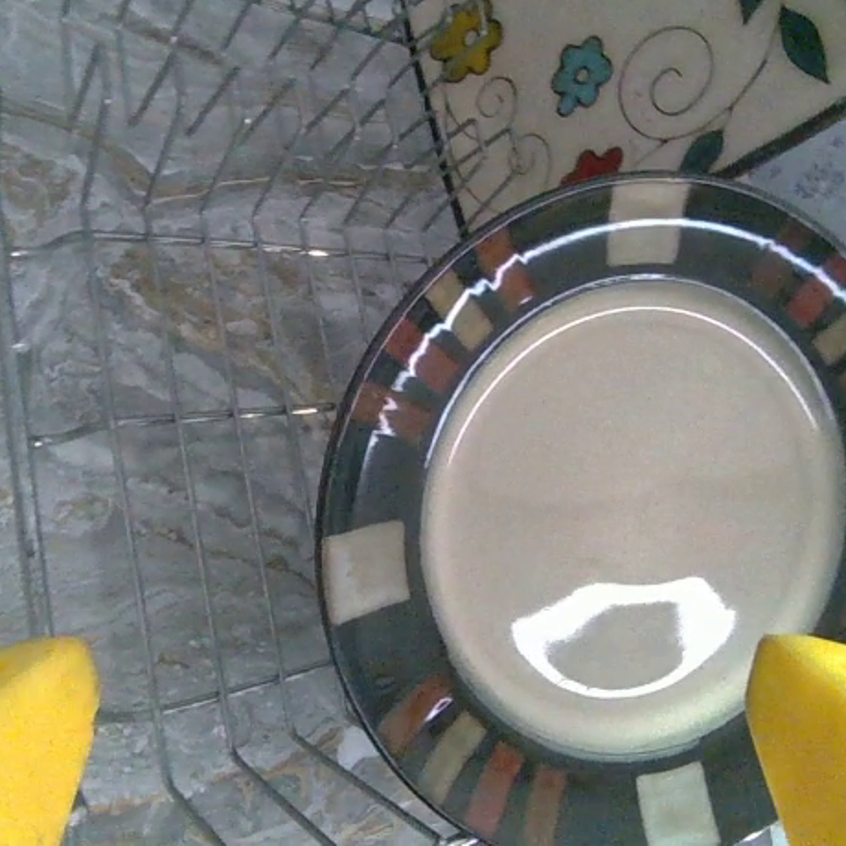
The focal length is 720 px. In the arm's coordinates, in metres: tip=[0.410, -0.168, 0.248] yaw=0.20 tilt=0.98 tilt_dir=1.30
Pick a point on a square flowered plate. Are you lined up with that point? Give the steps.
Square flowered plate: pixel (569, 72)
Spot straight below the gripper: (83, 686)
Gap right in the image ≈ 0.164 m
Gap up in the image ≈ 0.296 m
Image right, in the arm's axes = (cos(yaw), sin(yaw)) = (cos(0.20), sin(0.20)) = (0.980, 0.199)
Image up, in the arm's axes = (-sin(yaw), cos(yaw)) = (-0.199, 0.980)
Move = gap right * image right + gap up * image up = 0.164 * (0.980, 0.199) + 0.296 * (-0.199, 0.980) = (0.102, 0.323) m
New position = tip + move = (0.410, -0.168) + (0.102, 0.323) = (0.512, 0.155) m
Length of the move = sqrt(0.102^2 + 0.323^2) = 0.339 m
Lined up (within 0.02 m)? 0.339 >= 0.02, so no
